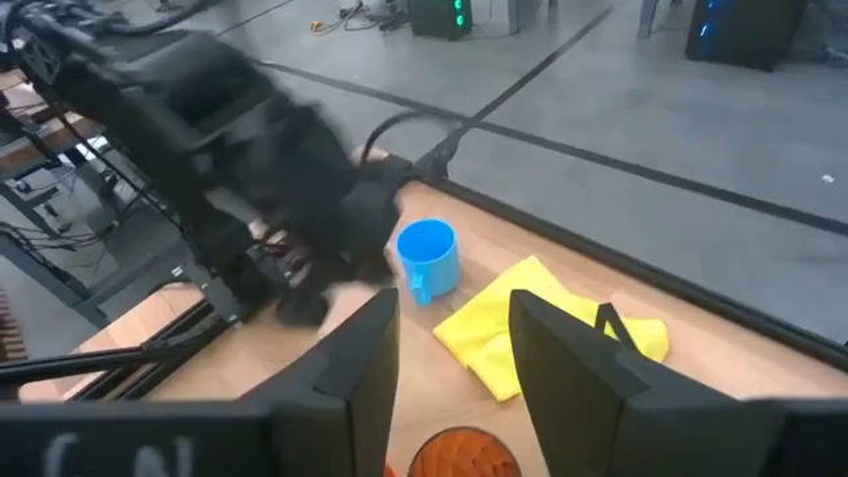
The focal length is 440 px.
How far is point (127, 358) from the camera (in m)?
0.588
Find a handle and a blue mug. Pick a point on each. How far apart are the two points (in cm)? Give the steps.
Handle: at (422, 297), depth ≈ 62.3 cm
Blue mug: at (419, 251), depth ≈ 66.9 cm
Offset across the image ≈ 6.5 cm
Depth offset = 66.9 − 62.3 = 4.6 cm
Straight-line distance = √(offset across the image² + depth offset²) = √(6.5² + 4.6²) = 8.0 cm
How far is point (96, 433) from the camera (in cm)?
3.6
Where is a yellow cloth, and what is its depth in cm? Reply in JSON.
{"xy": [472, 331], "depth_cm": 58.3}
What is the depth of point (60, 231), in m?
2.469
